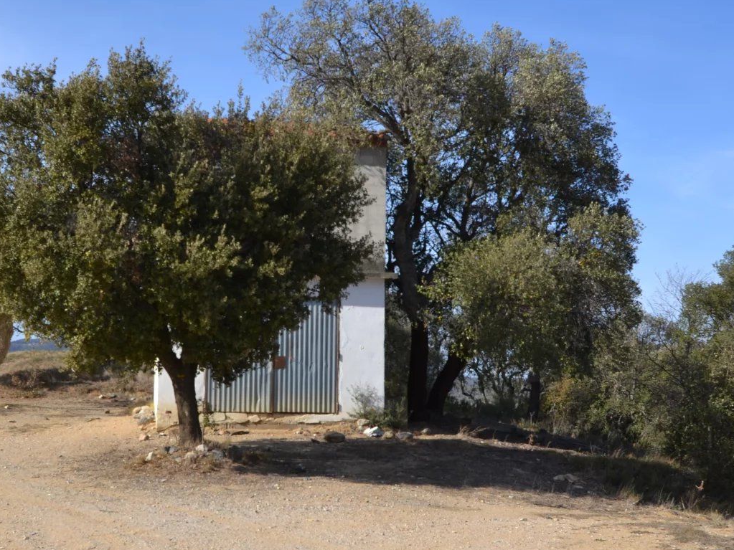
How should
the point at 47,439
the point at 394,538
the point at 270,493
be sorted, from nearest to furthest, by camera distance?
1. the point at 394,538
2. the point at 270,493
3. the point at 47,439

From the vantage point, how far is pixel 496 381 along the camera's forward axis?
25668 mm

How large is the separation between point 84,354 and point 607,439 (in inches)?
500

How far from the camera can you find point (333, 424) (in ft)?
62.5

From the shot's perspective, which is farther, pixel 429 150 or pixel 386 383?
pixel 386 383

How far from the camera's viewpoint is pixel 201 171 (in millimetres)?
13275

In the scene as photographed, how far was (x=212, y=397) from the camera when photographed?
19374 millimetres

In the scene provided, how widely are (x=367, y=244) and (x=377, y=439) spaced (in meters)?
4.37

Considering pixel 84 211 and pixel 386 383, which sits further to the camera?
pixel 386 383

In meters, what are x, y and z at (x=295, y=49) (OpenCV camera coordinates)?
(-1.68, -5.24, 21.22)

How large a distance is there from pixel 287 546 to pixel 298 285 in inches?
205

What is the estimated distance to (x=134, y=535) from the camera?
9.34 metres

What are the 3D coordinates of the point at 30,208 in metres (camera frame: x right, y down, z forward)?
(-5.01, -1.00, 13.08)

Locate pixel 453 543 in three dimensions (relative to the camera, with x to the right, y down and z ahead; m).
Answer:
(0.91, 2.85, 9.54)

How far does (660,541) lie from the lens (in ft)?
32.5

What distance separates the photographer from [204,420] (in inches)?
735

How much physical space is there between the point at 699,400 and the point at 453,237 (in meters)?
6.49

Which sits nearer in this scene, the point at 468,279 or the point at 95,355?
the point at 95,355

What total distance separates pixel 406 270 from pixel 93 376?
12.9 meters

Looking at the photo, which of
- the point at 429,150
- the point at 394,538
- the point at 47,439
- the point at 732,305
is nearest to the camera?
the point at 394,538

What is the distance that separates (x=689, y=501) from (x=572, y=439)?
157 inches

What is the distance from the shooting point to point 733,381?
18567 millimetres

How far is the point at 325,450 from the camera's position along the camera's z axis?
1602 centimetres
